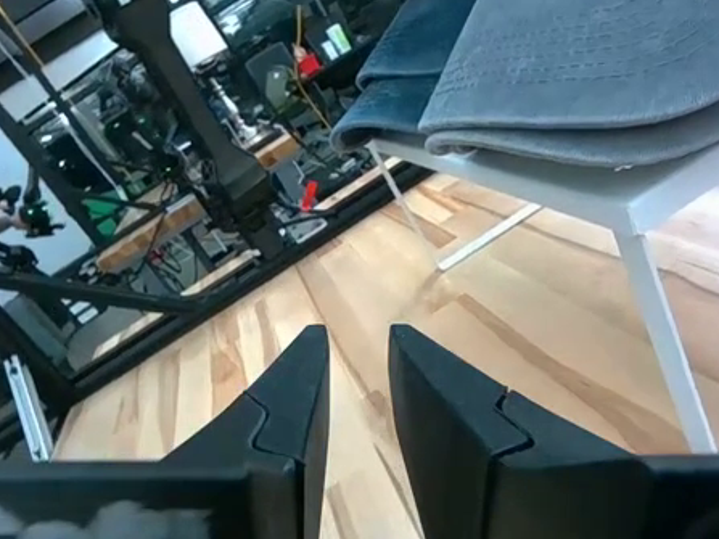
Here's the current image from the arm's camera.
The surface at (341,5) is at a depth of 426.3 centimeters.
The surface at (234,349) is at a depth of 61.4 centimeters.
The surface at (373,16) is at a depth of 432.1 centimeters.
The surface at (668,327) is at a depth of 20.7 centimeters.
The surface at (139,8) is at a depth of 58.0 centimeters.
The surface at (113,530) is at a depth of 3.2 centimeters.
